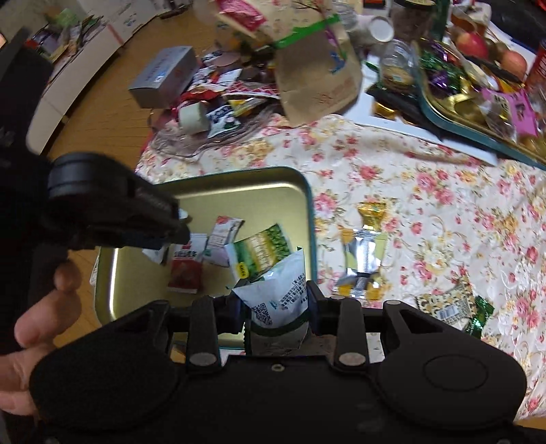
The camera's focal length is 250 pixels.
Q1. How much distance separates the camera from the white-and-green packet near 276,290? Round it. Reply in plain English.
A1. 11 cm or so.

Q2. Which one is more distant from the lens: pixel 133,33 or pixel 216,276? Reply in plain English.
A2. Pixel 133,33 is deeper.

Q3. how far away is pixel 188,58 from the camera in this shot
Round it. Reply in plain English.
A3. Maybe 36 cm.

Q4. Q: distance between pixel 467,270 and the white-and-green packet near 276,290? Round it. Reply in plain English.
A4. My estimate is 26 cm.

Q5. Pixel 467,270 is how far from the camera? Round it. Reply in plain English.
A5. Maybe 24 cm.

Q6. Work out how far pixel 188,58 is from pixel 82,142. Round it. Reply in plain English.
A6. They're about 107 cm apart.

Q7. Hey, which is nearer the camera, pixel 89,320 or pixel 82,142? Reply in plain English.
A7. Pixel 89,320 is closer.

